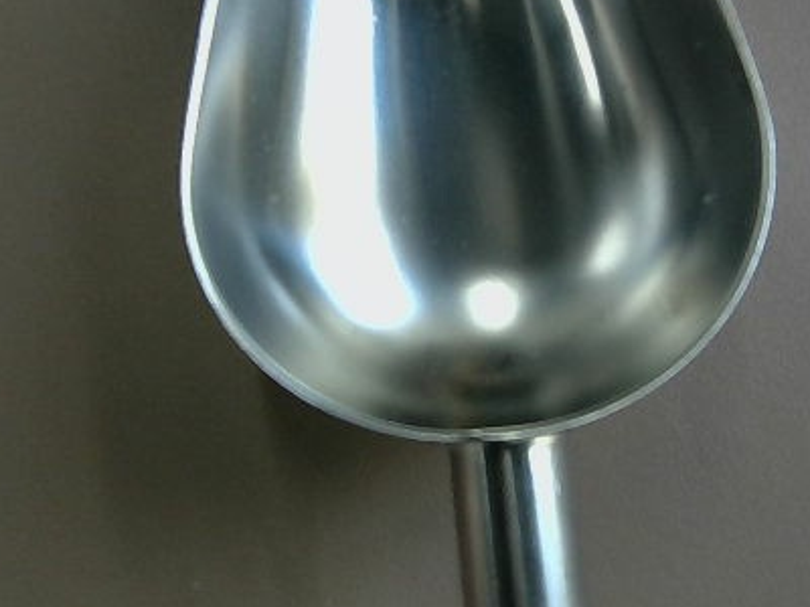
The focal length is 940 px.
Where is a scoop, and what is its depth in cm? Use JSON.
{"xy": [478, 134], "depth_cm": 17.4}
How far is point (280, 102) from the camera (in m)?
0.17
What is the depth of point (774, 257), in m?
0.19
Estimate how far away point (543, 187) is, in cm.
17.0
